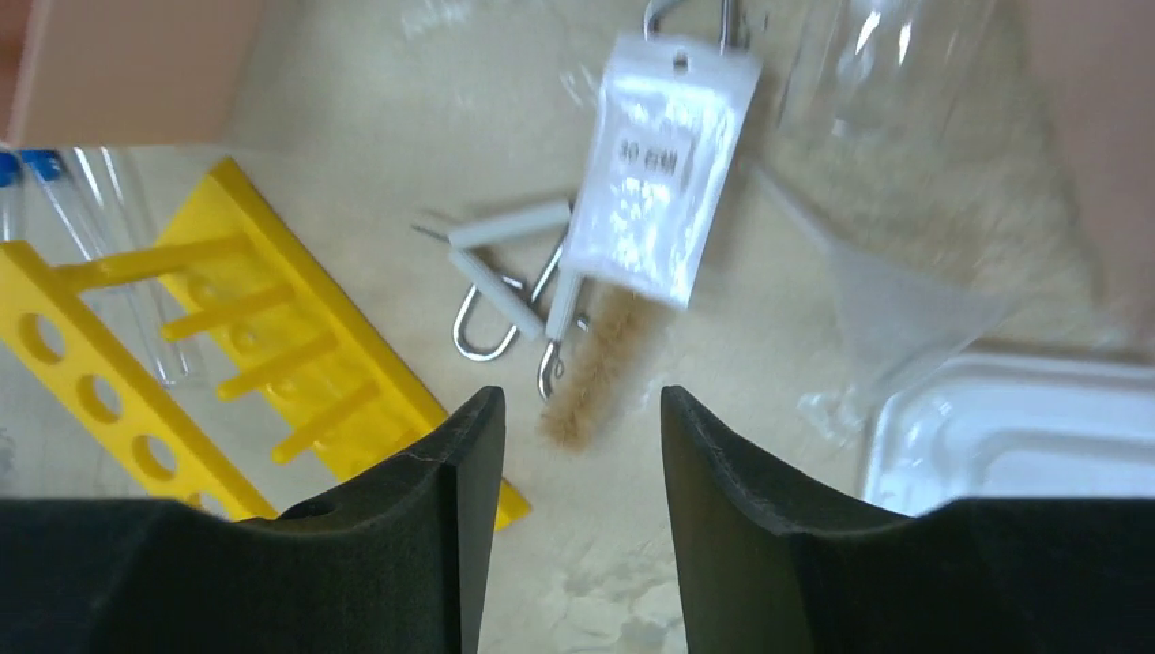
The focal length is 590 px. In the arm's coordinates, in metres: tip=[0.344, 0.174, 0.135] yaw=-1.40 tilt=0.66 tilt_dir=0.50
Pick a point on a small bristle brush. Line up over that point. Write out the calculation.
Small bristle brush: pixel (623, 316)
Spot straight below the gripper: (647, 303)
Offset right in the picture ≈ -0.010 m
Offset up in the picture ≈ -0.007 m
Picture right, in the arm's axes = (cos(yaw), sin(yaw)) = (cos(-1.40), sin(-1.40)) = (0.170, -0.985)
Picture up, in the arm's axes = (-sin(yaw), cos(yaw)) = (0.985, 0.170)
Move = offset right × picture right + offset up × picture up = -0.010 × (0.170, -0.985) + (-0.007) × (0.985, 0.170) = (-0.009, 0.009) m
New position = tip + move = (0.344, 0.174) + (-0.009, 0.009) = (0.335, 0.183) m
Distance to move = √((-0.009)² + 0.009²) = 0.013 m
Lined up already (within 0.02 m)? 0.013 < 0.02, so yes
